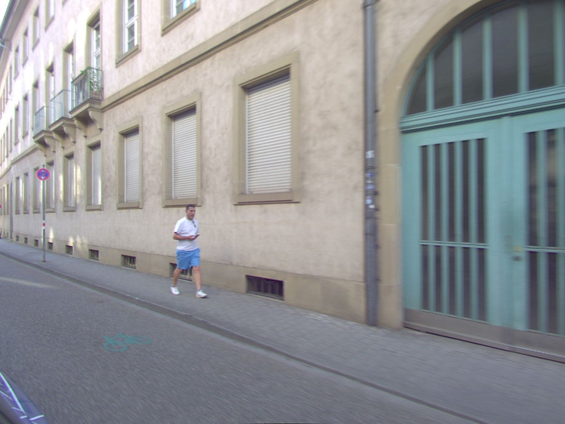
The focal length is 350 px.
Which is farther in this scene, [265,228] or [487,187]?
[265,228]

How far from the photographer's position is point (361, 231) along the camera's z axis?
4.85 meters

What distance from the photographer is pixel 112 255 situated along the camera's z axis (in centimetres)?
1071

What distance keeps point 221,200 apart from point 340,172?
281cm

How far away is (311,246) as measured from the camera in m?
5.44

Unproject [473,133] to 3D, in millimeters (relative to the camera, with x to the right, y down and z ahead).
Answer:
(2285, -906, 4164)

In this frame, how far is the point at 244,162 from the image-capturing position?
22.2 feet

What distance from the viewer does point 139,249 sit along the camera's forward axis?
9.45 meters

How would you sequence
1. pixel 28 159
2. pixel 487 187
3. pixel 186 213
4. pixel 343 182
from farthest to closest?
pixel 28 159, pixel 186 213, pixel 343 182, pixel 487 187

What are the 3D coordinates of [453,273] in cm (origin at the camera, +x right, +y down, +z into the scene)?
(213, 74, 435)

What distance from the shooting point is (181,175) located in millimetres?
8388

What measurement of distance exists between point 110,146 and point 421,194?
9.69m

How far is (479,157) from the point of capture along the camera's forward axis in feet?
13.5

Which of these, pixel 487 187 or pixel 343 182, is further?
pixel 343 182

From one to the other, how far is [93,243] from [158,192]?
4.70 metres

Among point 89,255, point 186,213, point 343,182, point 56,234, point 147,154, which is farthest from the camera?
point 56,234

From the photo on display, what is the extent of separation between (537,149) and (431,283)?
6.26 feet

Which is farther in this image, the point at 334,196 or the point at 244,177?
the point at 244,177

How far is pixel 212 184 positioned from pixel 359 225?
3530 millimetres

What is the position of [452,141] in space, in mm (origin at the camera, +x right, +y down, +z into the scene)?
(2104, -844, 4326)

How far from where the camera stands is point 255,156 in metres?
6.62

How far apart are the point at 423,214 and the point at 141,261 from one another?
7461 millimetres

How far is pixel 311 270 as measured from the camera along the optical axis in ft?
17.9
